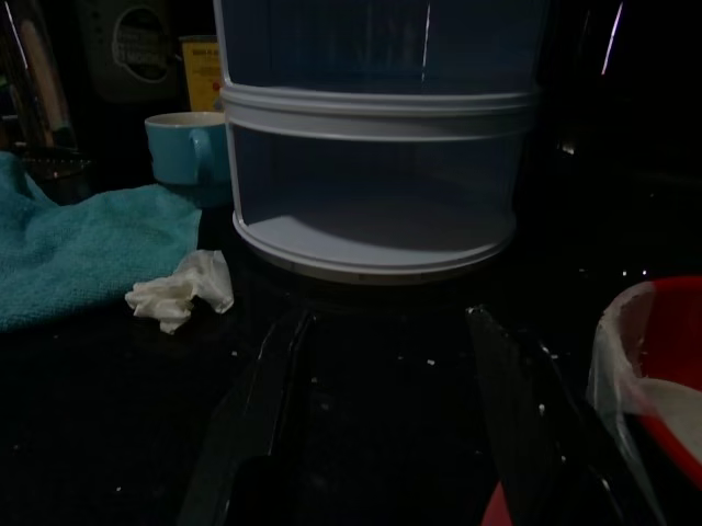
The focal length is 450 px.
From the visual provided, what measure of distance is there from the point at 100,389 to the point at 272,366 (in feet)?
0.554

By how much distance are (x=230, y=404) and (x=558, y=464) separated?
0.167 ft

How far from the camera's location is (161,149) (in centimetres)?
35.7

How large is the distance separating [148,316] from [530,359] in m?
0.222

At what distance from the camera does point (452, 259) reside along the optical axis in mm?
296

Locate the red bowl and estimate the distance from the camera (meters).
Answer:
(669, 363), 0.150 meters

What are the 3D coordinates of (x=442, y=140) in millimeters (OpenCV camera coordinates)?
(50, -69, 254)

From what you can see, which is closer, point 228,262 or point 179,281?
point 179,281

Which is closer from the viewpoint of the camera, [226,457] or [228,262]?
[226,457]

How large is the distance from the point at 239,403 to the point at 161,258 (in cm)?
24.7

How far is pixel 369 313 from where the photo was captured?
269mm

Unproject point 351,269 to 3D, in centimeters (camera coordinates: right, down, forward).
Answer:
(-0.2, 0.5, 29.0)

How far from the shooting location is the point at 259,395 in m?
0.072

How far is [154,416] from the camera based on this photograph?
19.1cm

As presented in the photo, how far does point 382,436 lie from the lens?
0.185 metres

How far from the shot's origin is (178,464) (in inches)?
6.73

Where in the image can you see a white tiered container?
(378, 164)

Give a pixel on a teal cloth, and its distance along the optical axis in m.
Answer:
[76,247], 0.287 m

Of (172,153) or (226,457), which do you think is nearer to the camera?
(226,457)

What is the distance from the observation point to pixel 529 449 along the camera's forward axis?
0.241 feet
